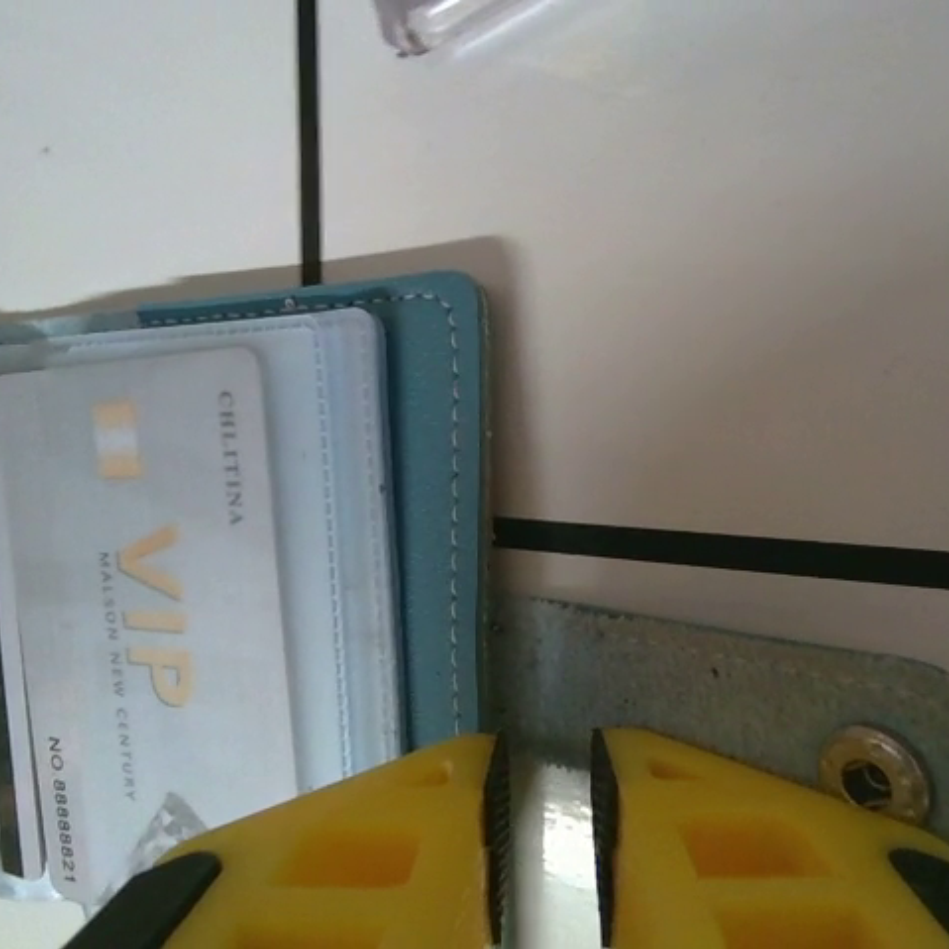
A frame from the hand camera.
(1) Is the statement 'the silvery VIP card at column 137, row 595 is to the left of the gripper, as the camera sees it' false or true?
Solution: true
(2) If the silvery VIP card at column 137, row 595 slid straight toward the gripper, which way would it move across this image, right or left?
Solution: right
